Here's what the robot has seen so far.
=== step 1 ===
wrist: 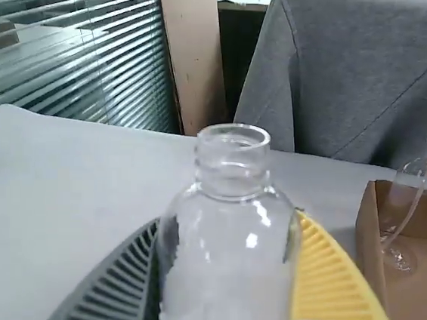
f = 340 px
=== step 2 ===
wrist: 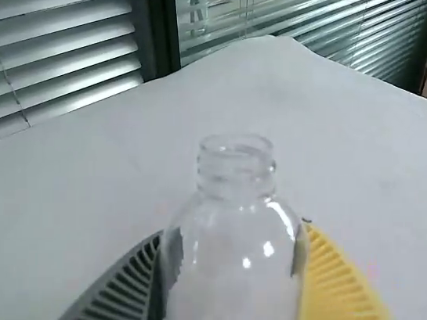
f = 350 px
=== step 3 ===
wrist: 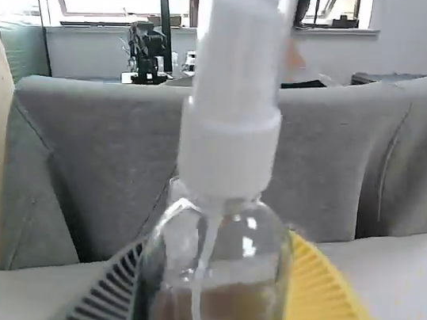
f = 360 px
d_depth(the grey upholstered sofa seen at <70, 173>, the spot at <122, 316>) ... 253 mm
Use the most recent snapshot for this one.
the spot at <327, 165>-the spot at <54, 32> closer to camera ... the spot at <327, 165>
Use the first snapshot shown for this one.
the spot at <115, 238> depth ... 317 mm
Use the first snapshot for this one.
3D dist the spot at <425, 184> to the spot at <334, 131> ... 164 mm
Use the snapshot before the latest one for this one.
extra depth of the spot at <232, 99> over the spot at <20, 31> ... 70 mm
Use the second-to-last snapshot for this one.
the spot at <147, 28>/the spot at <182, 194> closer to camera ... the spot at <182, 194>
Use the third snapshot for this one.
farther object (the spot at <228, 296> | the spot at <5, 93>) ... the spot at <5, 93>
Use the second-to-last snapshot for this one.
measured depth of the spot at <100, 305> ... 83 mm
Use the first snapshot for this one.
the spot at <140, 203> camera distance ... 364 mm
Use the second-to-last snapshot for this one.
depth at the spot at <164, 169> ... 314 mm
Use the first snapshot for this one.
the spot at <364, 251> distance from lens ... 261 mm
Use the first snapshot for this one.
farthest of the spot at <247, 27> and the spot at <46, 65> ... the spot at <247, 27>
